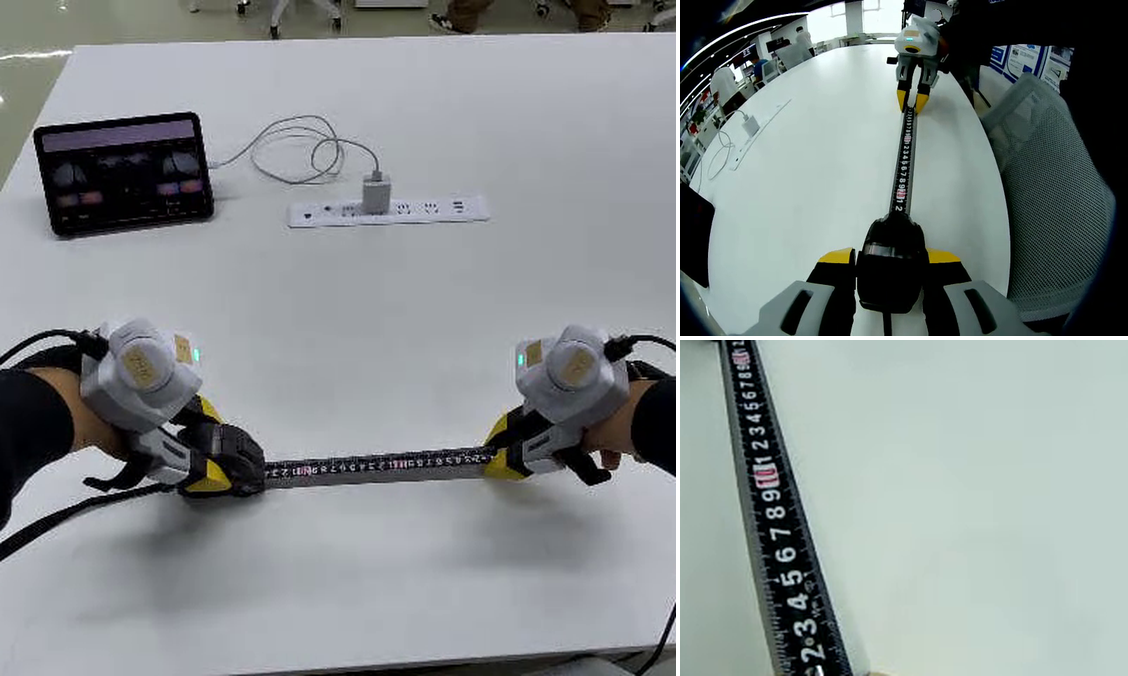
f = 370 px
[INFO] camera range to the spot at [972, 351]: 23.6 centimeters.
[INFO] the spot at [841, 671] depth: 11.7 centimeters.
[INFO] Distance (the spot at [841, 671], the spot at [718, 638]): 5.1 centimeters.
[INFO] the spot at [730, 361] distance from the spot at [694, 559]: 12.6 centimeters.
